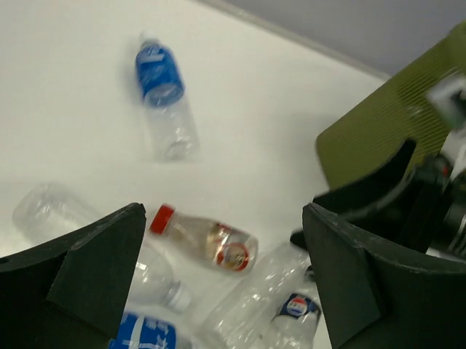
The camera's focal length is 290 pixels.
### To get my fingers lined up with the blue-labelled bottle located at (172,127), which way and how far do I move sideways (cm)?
Close to 9.4 cm to the left.

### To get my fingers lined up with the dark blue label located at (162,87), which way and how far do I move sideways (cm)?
Close to 9.8 cm to the left.

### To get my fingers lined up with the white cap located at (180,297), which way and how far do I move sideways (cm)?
Close to 5.8 cm to the left.

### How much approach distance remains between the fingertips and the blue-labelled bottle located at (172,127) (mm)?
Approximately 270 mm.

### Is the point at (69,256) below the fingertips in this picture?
Yes.

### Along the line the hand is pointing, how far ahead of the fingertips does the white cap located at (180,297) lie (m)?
I'd say 0.019 m.

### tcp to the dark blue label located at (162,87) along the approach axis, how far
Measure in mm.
281 mm ahead.

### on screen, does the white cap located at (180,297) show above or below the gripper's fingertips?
The white cap located at (180,297) appears below the gripper's fingertips in the picture.

